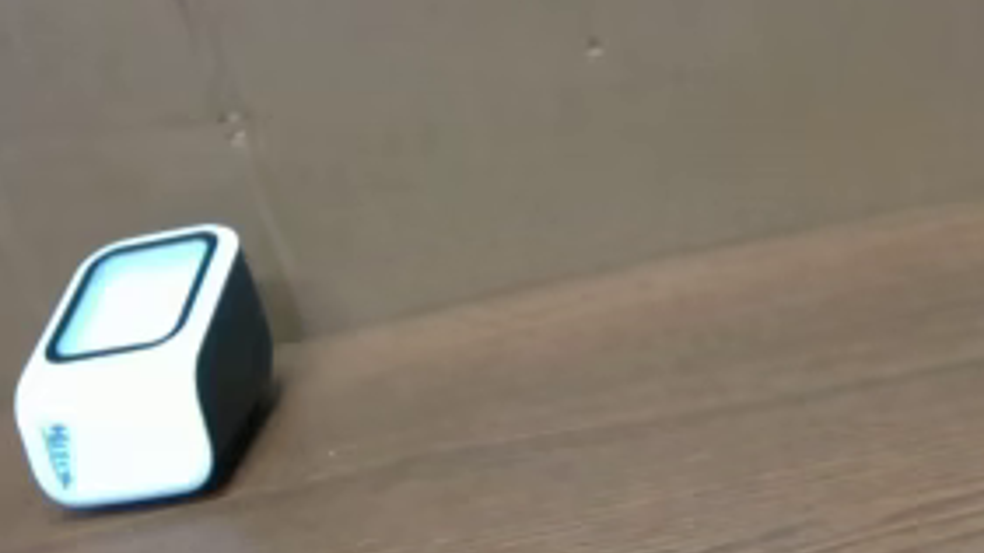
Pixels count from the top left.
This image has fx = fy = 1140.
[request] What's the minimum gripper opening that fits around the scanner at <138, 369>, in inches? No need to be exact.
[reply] Something like 5 inches.
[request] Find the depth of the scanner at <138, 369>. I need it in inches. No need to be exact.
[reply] The scanner at <138, 369> sits about 19 inches away.
